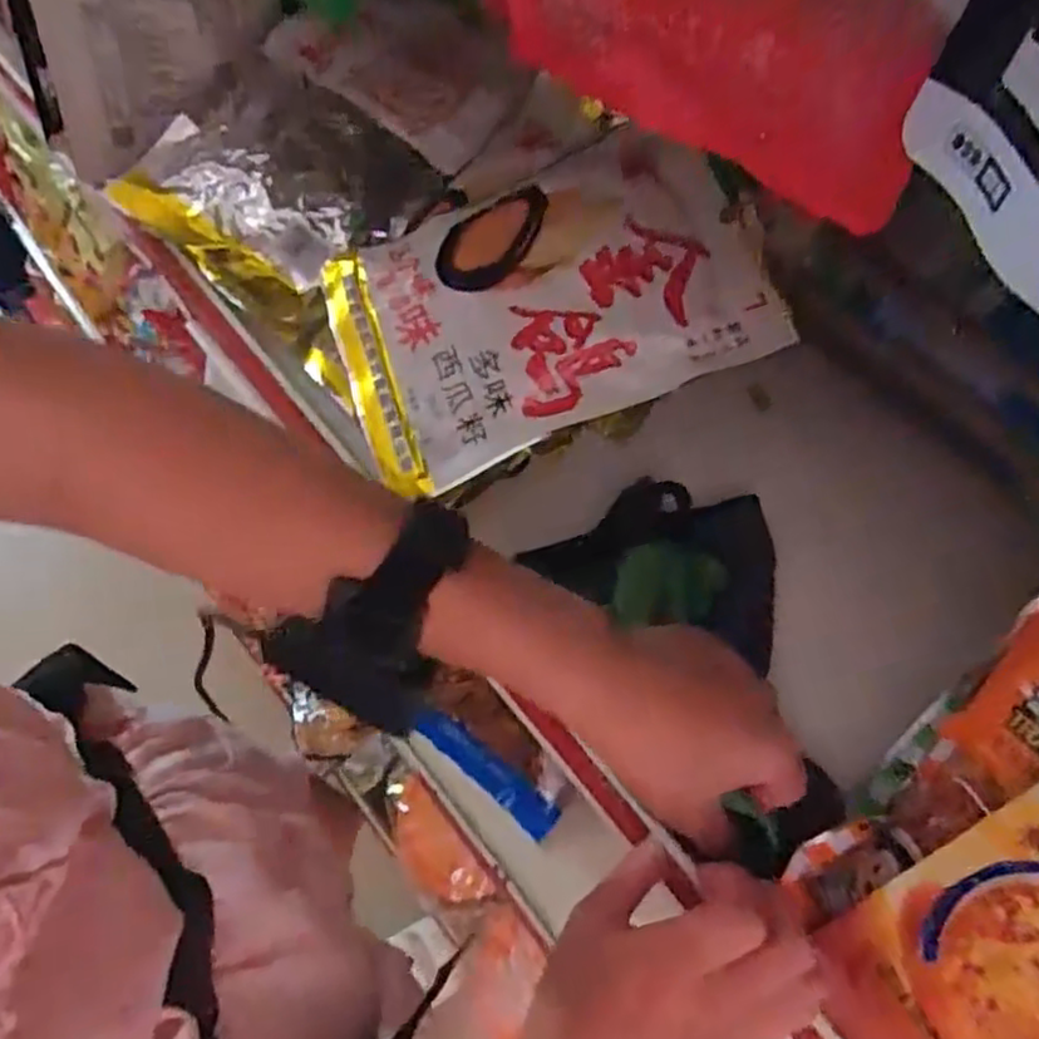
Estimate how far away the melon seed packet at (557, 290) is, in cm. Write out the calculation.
Edges: (354, 409), (761, 236)
Actual span: about 24.7 cm
Span in the image = sqrt((761 - 354)^2 + (409 - 236)^2) = 442 px
Focal length: about 810 px
Depth = focal length * actual span / span in the image = 810 * 24.7 / 442 = 45.3 cm
